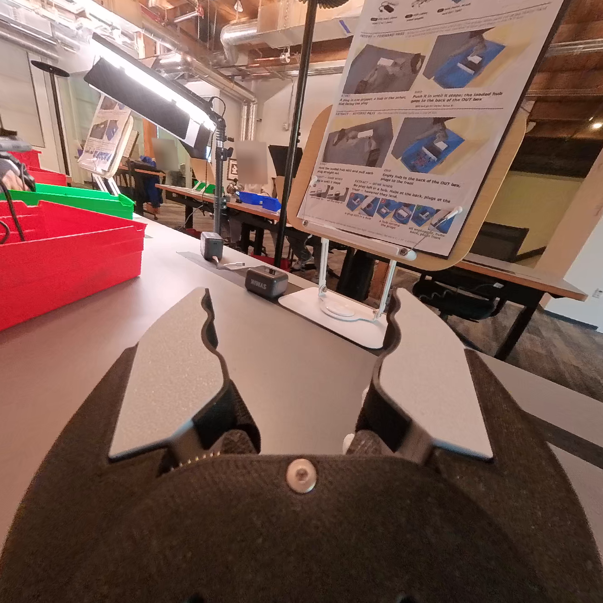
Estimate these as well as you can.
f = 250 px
1. Which is the closer of the two, the white stand at (361,325) or the grey table at (98,342)? Tell me briefly.
The grey table, by the look of it.
2. Which is the closer of the two, the surface at (143,102) or the red bin at (65,254)? Tell me briefly.
The red bin at (65,254), by the look of it.
3. Which is the closer of the two, the surface at (33,355) or the surface at (112,182)? Tell me briefly.
The surface at (33,355), by the look of it.
4. Which is the closer of the two, the surface at (559,78) or the surface at (253,437)? Tell me briefly.
The surface at (253,437), by the look of it.
5. Which is the closer of the two, the surface at (278,179) or the surface at (50,124)? Tell me briefly.
The surface at (278,179), by the look of it.
6. Distance between the white stand at (361,325) and the red bin at (65,254) please
Answer in meters. A rough figure will do. Tell me briefly.
Somewhere around 0.46 m.
